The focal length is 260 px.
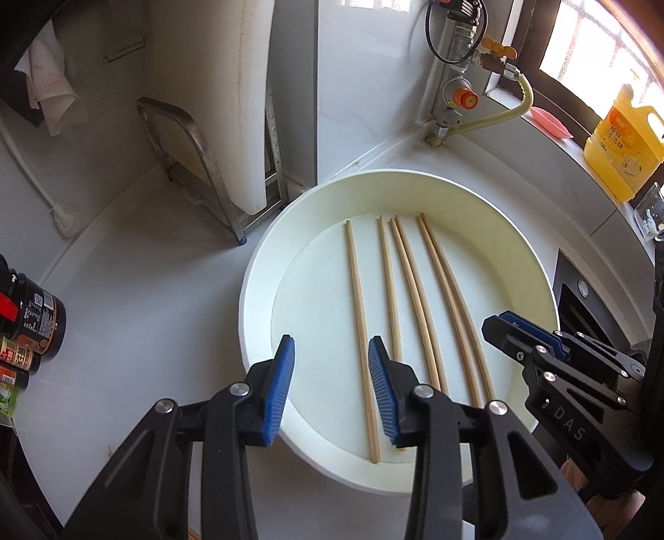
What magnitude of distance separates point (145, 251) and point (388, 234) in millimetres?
321

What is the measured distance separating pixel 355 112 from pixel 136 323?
35.2 centimetres

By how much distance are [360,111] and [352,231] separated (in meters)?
0.138

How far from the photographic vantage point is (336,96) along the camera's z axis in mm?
194

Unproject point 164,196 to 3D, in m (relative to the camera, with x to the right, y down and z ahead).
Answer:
(-0.268, -0.131, 0.330)

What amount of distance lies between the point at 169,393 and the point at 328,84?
0.337m

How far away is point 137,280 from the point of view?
0.865ft

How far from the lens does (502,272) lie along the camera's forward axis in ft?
0.820

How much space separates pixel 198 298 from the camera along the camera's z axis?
0.847 ft

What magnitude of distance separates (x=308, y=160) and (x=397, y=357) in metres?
0.213

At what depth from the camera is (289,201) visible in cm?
30.7

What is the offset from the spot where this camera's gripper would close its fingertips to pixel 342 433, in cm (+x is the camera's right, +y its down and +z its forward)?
(1.0, 9.3, 5.2)

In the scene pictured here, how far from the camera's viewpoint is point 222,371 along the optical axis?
0.737 ft

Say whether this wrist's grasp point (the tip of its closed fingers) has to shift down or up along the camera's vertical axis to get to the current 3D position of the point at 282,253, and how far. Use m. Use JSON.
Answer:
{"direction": "up", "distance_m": 0.057}

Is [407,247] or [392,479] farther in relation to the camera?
[407,247]

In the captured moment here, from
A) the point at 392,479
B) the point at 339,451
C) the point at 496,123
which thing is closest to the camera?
the point at 392,479

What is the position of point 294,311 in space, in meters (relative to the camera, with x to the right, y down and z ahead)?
(-0.033, 0.031, 0.229)

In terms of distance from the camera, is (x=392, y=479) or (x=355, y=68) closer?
(x=392, y=479)

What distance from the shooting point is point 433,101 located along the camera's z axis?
14.18 inches

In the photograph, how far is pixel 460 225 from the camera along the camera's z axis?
270 millimetres

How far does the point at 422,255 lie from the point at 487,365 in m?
0.137

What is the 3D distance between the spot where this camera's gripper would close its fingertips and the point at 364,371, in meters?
0.091

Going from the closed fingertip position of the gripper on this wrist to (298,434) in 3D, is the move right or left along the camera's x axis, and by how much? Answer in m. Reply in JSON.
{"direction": "left", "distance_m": 0.022}

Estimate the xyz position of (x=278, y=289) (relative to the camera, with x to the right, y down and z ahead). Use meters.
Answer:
(-0.050, 0.011, 0.238)

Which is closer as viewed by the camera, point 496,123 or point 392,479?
point 392,479

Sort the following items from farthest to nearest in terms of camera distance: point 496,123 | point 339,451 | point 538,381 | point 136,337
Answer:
point 496,123 > point 136,337 > point 339,451 > point 538,381

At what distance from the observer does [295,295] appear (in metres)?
0.236
